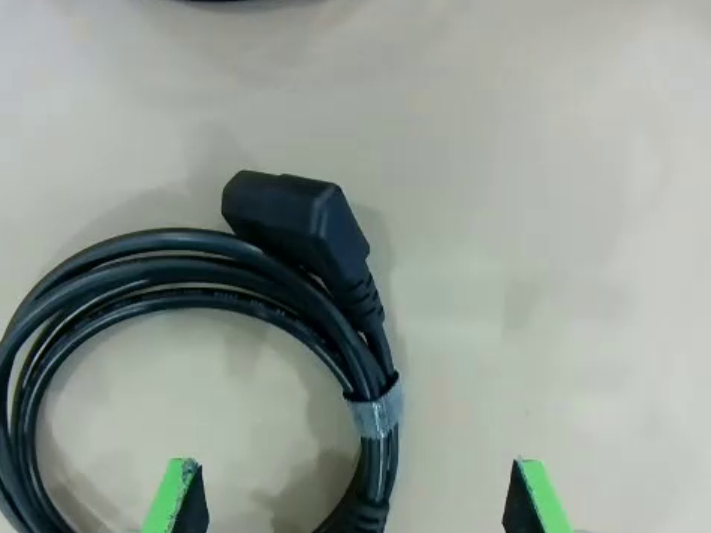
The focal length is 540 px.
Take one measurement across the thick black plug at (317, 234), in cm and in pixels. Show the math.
Physical size ≈ 4.9 cm
Edge pixels: (239, 173), (371, 276)
Apparent size = sqrt((371 - 239)^2 + (276 - 173)^2) = 167 px
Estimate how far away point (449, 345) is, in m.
0.191
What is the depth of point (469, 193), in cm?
17.8
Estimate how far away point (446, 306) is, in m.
0.187
